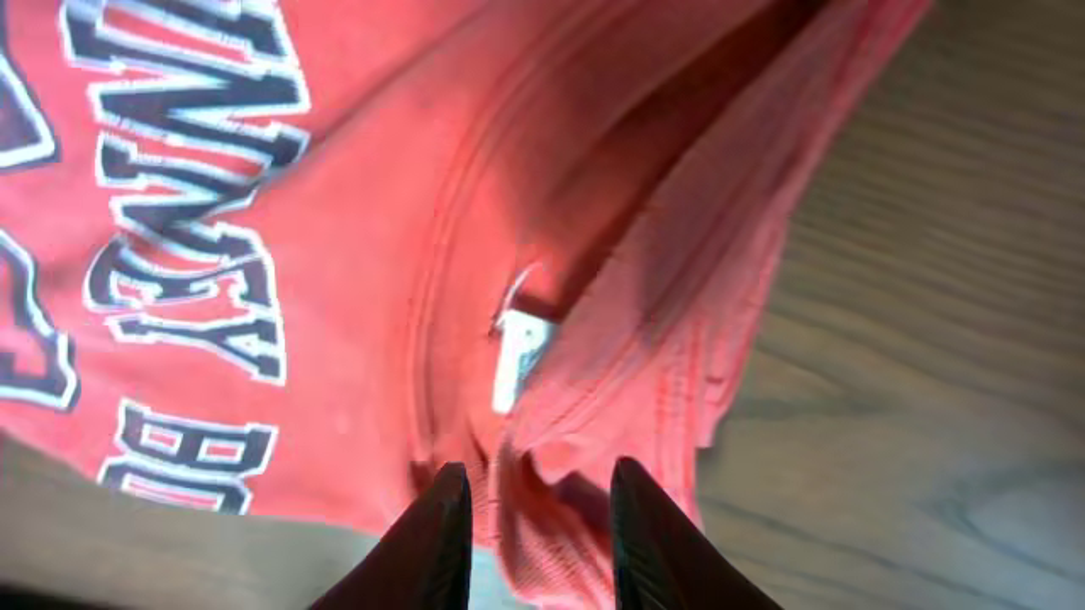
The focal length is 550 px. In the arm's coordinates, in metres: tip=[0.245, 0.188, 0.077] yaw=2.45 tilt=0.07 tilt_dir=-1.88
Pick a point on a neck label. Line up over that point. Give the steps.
Neck label: at (514, 360)
Going straight down, the gripper lands at: (545, 329)
Offset right in the picture ≈ -0.010 m
Offset up in the picture ≈ -0.010 m
Picture right, in the arm's axes = (cos(yaw), sin(yaw)) = (cos(2.45), sin(2.45)) = (-0.770, 0.638)
Picture up, in the arm's axes = (-sin(yaw), cos(yaw)) = (-0.638, -0.770)
Move = offset right · picture right + offset up · picture up = -0.010 · (-0.770, 0.638) + (-0.010) · (-0.638, -0.770) = (0.014, 0.001) m
New position = tip + move = (0.245, 0.188) + (0.014, 0.001) = (0.259, 0.189) m
Distance to move = √(0.014² + 0.001²) = 0.014 m
Lined up to begin with (within 0.02 m)? 0.014 < 0.02, so yes
